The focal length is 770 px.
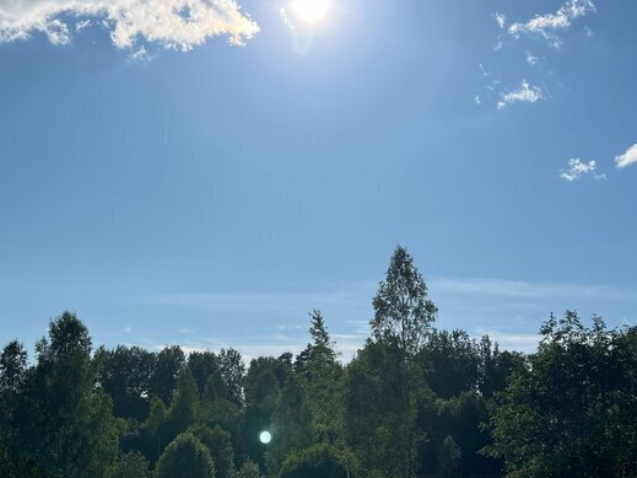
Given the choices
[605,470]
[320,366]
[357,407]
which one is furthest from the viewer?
[320,366]

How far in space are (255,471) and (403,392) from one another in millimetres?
16005

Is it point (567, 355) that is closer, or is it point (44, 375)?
point (567, 355)

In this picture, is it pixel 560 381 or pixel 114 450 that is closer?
pixel 560 381

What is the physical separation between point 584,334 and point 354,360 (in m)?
23.3

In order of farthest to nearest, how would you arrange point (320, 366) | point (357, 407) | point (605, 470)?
1. point (320, 366)
2. point (357, 407)
3. point (605, 470)

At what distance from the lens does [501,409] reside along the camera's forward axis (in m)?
32.7

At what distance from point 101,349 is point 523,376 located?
124 feet

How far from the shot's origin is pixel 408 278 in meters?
53.4

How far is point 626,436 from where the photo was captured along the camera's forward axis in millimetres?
29695

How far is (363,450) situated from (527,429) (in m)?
21.4

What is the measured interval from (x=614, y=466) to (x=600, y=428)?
1.55 m

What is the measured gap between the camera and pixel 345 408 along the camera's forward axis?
2028 inches

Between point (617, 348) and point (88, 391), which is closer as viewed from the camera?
point (617, 348)

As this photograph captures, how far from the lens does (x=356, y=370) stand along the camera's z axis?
51.8 meters

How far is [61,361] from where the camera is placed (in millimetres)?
54508

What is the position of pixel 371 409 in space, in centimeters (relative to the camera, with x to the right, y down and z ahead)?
(348, 1142, 5091)

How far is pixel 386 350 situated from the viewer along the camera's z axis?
5153cm

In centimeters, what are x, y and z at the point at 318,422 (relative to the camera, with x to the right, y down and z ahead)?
(-3, 1415, 5872)

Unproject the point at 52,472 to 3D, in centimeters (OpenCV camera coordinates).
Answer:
(-1867, 1639, 5253)

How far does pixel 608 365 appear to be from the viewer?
100ft

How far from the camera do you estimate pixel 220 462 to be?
214ft

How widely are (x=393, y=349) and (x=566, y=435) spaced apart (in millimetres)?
22164
